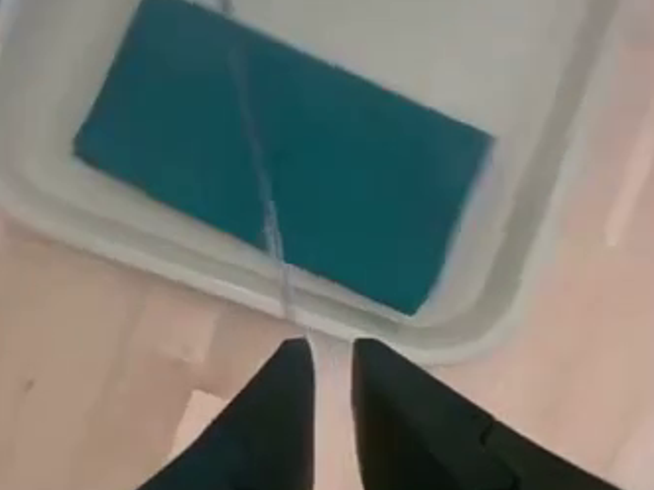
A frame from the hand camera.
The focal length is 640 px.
<question>I'm about to grab the dark green napkin. How wide is it? [centimetres] No need to be exact.</question>
<answer>12</answer>
<question>So how long's the dark green napkin? [centimetres] No need to be exact.</question>
<answer>23</answer>
<question>What's the distance to the dark green napkin from the camera position? [centimetres] No need to be exact.</question>
<answer>40</answer>
